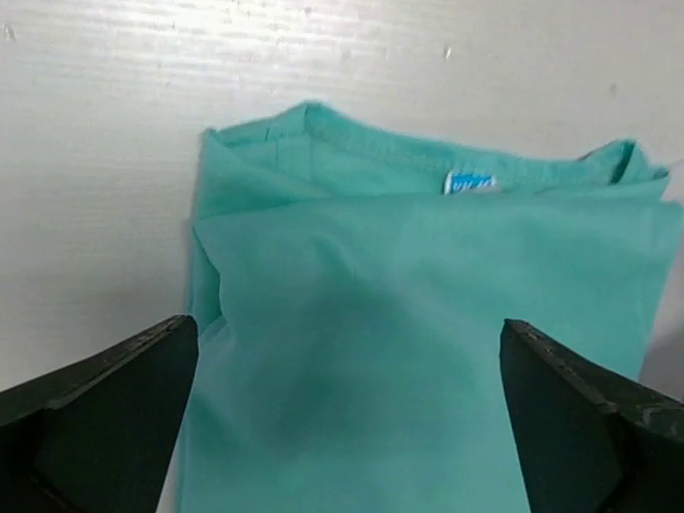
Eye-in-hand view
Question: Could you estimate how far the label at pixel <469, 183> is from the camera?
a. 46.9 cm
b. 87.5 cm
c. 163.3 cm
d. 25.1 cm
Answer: d

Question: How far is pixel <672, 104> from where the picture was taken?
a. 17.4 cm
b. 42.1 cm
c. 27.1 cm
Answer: c

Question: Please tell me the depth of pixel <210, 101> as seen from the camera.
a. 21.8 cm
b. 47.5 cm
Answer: a

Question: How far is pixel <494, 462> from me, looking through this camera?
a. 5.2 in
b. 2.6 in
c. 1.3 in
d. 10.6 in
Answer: d

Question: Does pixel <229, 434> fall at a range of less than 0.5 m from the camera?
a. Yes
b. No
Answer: a

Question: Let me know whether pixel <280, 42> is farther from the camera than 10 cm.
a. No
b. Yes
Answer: b

